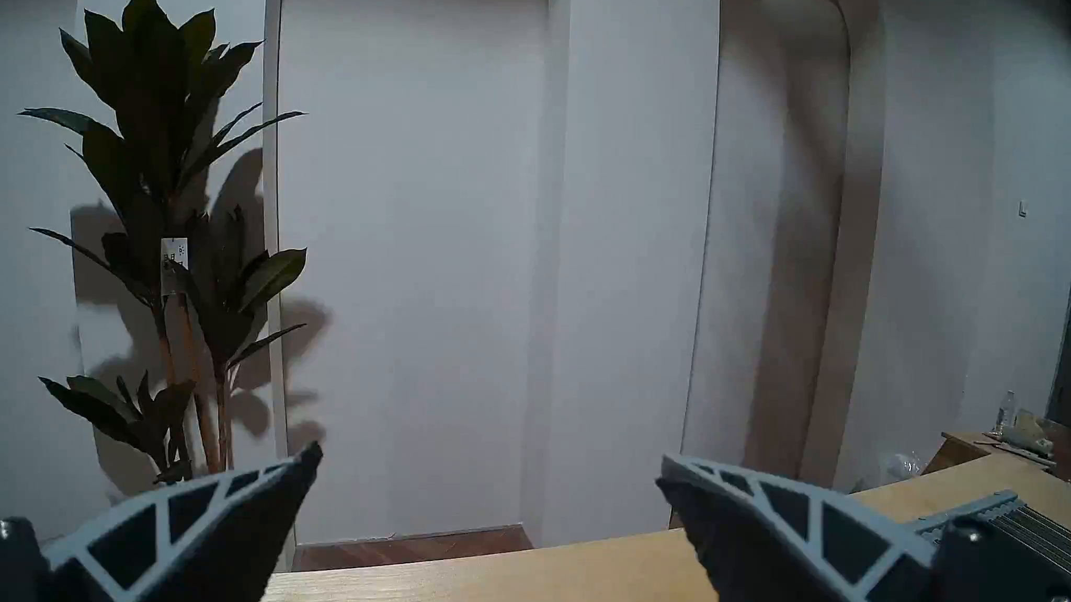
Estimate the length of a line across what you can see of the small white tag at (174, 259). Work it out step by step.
Physical size ≈ 12.4 cm
Edge pixels: (174, 237), (174, 293)
Size in pixels = 293 - 237 = 56 px
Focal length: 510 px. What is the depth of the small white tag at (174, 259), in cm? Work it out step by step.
Depth = focal length · physical size / size in pixels = 510 · 12.4 / 56 = 112.9 cm
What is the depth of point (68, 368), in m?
1.347
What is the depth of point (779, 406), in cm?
206.8
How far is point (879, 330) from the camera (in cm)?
189.2
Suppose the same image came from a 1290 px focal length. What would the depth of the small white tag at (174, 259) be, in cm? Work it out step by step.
Depth = focal length · physical size / size in pixels = 1290 · 12.4 / 56 = 285.6 cm
